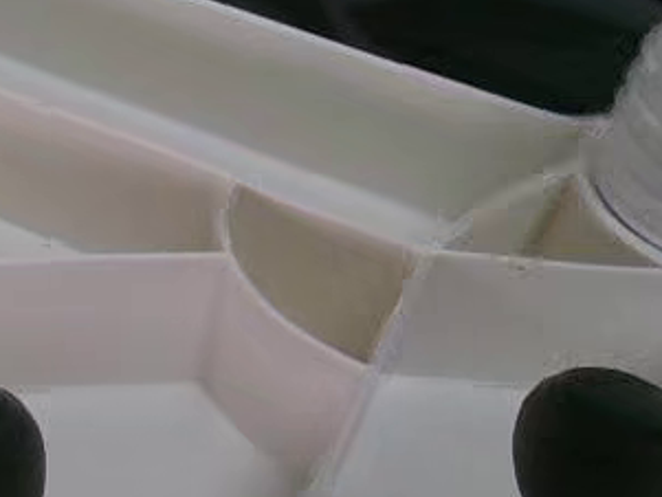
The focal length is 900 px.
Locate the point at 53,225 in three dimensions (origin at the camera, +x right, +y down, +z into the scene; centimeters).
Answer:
(-5.4, -0.5, 16.9)

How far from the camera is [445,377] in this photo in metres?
0.150

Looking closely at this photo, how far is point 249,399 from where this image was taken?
143mm

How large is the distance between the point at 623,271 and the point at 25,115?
107 millimetres

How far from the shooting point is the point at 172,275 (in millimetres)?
143

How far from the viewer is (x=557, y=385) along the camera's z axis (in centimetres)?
9.9

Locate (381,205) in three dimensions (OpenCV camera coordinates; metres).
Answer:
(0.010, -0.009, 0.192)

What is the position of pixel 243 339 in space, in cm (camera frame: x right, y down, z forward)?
(-1.4, 1.5, 14.4)

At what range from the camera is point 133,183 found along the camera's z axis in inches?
6.45

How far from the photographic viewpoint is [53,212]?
16.8 centimetres

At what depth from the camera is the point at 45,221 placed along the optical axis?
16.9 cm

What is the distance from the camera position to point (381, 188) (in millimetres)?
193

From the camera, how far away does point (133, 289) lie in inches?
5.61
